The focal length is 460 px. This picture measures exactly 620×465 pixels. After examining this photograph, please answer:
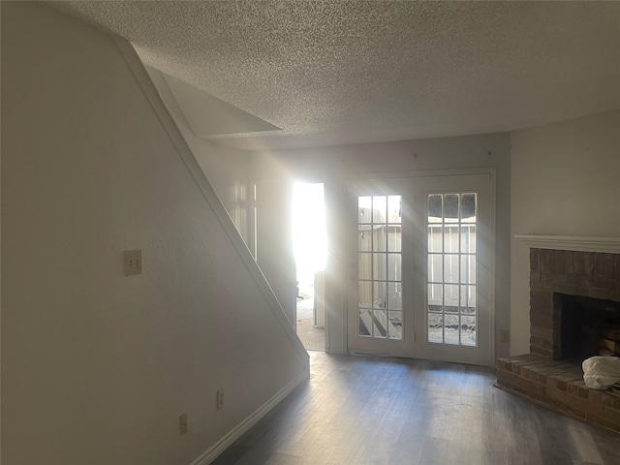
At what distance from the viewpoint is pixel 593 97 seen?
129 inches

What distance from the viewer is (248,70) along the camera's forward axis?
262cm

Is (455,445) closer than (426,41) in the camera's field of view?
No

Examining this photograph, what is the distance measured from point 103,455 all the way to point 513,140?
4.22 metres

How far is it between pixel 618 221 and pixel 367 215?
7.57 feet

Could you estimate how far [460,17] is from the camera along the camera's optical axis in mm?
1962

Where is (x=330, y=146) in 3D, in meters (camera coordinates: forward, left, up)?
(5.12, -0.23, 0.96)

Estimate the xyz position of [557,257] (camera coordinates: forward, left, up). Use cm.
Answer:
(402, -217, -22)

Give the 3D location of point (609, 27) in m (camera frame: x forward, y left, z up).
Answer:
(2.09, -1.37, 0.93)

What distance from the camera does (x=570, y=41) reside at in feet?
7.34

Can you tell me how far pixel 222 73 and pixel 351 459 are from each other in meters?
2.47

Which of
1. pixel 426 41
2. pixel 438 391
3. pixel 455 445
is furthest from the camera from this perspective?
pixel 438 391

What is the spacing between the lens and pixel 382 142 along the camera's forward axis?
4.94m

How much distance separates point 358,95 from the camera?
310 cm

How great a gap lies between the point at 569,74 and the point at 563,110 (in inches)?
41.3

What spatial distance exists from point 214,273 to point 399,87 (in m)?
1.67

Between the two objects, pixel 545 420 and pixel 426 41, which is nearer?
pixel 426 41

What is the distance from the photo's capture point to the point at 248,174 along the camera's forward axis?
17.6 feet

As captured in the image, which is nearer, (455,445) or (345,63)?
(345,63)

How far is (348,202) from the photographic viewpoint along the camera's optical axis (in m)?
5.11

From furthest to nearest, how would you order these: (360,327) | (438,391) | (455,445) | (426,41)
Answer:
(360,327) → (438,391) → (455,445) → (426,41)

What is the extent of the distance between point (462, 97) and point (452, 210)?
1.74 m

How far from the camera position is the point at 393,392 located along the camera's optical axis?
12.9 feet
